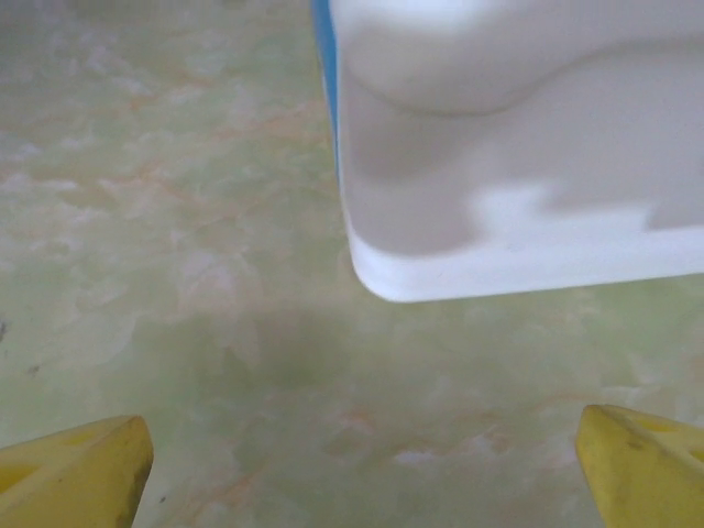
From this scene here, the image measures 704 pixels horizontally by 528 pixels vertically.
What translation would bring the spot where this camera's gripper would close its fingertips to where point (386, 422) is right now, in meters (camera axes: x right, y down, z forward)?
(0.009, 0.020, 0.059)

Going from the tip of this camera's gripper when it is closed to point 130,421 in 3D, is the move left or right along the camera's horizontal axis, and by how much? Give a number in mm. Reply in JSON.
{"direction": "left", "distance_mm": 48}

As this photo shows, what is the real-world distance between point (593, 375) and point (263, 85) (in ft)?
0.75

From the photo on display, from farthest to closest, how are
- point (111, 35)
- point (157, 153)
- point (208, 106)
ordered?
point (111, 35)
point (208, 106)
point (157, 153)

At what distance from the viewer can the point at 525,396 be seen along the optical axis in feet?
0.52

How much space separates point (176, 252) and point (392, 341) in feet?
0.33

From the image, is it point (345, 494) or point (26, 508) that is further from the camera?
point (345, 494)

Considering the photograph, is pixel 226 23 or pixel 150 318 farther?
pixel 226 23

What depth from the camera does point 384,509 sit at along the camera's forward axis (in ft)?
0.45

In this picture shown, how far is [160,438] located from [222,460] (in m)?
0.02

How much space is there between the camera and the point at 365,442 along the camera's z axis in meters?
0.15

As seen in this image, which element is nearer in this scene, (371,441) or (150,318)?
(371,441)

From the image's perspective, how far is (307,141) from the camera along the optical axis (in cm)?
23.0

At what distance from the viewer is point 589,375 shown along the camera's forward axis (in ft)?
0.54

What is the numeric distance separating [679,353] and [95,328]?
0.23 meters

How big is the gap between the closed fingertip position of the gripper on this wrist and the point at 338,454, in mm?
60

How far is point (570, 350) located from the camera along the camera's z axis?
6.73 inches

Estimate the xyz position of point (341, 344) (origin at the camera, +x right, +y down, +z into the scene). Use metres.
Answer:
(-0.005, 0.031, 0.167)

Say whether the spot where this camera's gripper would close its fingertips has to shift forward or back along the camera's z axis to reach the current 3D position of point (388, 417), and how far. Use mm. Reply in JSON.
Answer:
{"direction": "forward", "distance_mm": 60}

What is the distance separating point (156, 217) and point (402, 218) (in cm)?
12.7

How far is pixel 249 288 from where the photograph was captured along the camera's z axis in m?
0.18

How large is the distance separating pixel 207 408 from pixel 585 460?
0.390 ft

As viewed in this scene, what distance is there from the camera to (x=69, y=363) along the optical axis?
157 millimetres

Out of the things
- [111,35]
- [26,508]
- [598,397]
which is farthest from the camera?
[111,35]

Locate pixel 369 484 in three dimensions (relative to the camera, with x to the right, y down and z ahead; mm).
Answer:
(5, 73, 141)

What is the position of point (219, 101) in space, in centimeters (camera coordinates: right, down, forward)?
(-7.8, -9.4, 24.5)

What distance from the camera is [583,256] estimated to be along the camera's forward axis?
159 millimetres
